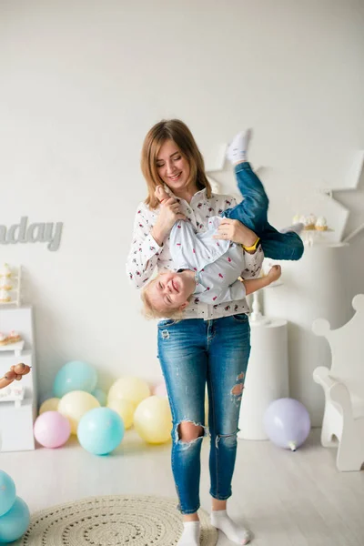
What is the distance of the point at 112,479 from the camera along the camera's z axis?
10.4 feet

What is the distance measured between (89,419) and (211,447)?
1.03 meters

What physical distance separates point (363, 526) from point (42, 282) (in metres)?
2.16

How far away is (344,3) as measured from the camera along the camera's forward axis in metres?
3.98

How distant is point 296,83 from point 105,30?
1074 millimetres

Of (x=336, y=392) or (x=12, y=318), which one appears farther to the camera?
(x=12, y=318)

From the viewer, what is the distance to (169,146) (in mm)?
2305

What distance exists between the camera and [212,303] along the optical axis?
90.1 inches

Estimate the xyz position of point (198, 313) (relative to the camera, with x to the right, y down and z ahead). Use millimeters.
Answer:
(54, 129, 2312)

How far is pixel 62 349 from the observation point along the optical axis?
4.02 m

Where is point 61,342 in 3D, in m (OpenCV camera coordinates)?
(-0.67, 0.38, 4.02)

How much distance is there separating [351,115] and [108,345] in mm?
1857

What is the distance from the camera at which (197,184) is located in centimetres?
244

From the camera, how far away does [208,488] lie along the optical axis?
3.03 metres

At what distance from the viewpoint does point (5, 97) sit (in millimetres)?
3889

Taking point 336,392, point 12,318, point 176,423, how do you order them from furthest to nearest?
point 12,318
point 336,392
point 176,423

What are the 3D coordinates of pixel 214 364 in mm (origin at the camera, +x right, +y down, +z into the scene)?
(106, 300, 2383)

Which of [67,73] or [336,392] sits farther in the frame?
[67,73]

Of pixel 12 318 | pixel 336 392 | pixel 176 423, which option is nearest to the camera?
pixel 176 423

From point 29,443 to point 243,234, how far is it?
1939mm

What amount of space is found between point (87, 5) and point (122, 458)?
2.35 m

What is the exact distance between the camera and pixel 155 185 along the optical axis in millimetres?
2354

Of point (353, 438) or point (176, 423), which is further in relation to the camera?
point (353, 438)
